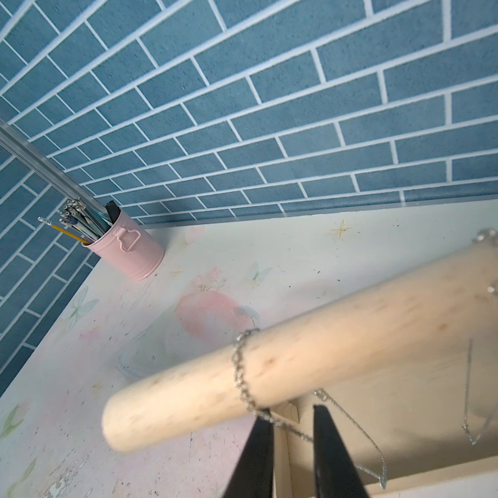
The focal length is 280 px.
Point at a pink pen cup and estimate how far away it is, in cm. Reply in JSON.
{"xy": [128, 247], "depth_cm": 53.9}
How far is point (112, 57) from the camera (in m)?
0.394
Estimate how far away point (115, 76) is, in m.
0.418
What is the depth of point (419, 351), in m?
0.065
